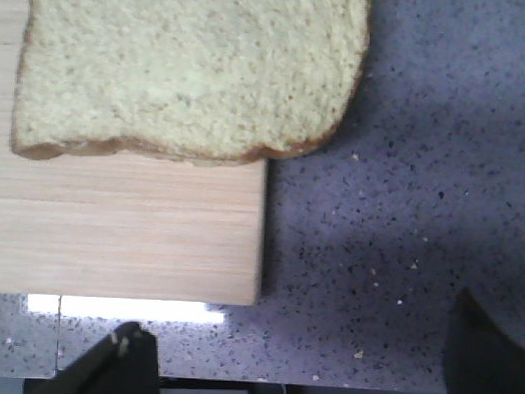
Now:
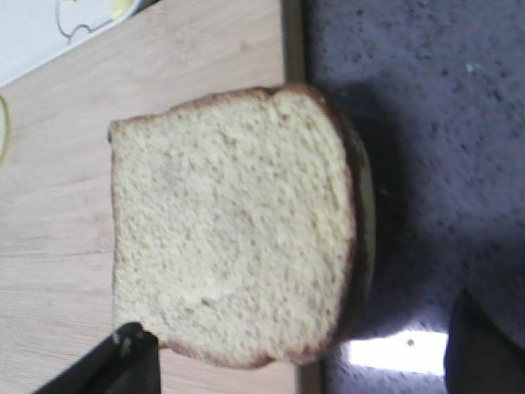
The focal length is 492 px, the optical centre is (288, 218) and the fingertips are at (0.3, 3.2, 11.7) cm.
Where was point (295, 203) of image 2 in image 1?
[312, 15]
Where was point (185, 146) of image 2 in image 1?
out of view
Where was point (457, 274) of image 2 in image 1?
[400, 106]
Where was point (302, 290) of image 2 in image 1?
[309, 90]
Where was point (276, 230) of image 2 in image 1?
[287, 35]
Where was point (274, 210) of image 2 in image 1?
[287, 16]
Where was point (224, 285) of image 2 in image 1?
[214, 81]
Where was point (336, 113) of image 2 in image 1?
out of view
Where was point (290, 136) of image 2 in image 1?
out of view
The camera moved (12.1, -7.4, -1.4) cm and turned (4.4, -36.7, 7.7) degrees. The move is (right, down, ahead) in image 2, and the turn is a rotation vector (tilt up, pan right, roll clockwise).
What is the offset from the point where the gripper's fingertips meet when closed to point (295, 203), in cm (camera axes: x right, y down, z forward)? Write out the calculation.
Same point in image 1: (312, 15)
Lens distortion: small
With the camera's turn undone = (312, 15) rotated by (-4.4, 36.7, -7.7) degrees = (648, -14)
Disparity in x = 648 - 295 = 353 px
Pixels from centre = 648 - 288 = 360 px
Depth = (focal length * move right - pixels from centre * move ahead) / disparity = (492 * 12.1 - 360 * (-1.4)) / 353 = (5953.2 - (-504)) / 353 = 6457.2 / 353 = 18.3 cm
Right of the camera = (x - centre x) * depth / focal length = (295 - 288) * 18.3 / 492 = 0.3 cm
Down from the camera = (y - centre y) * depth / focal length = (203 - 218) * 18.3 / 492 = -0.6 cm
Offset = (right, down, depth) - fingertips = (0.3, -0.6, 18.3) - (0.3, 3.2, 11.7) = (0.0, -3.8, 6.6) cm
Between the fingers? no
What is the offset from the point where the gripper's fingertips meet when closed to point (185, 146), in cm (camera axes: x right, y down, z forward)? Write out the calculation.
Same point in image 1: out of view, so can't triangulate
Estimated depth: about 22.4 cm
Right of the camera = (x - centre x) * depth / focal length = (185 - 288) * 22.4 / 492 = -4.7 cm
Down from the camera = (y - centre y) * depth / focal length = (146 - 218) * 22.4 / 492 = -3.3 cm
Offset = (right, down, depth) - fingertips = (-4.7, -3.3, 22.4) - (0.3, 3.2, 11.7) = (-5.0, -6.5, 10.7) cm
Between the fingers? no
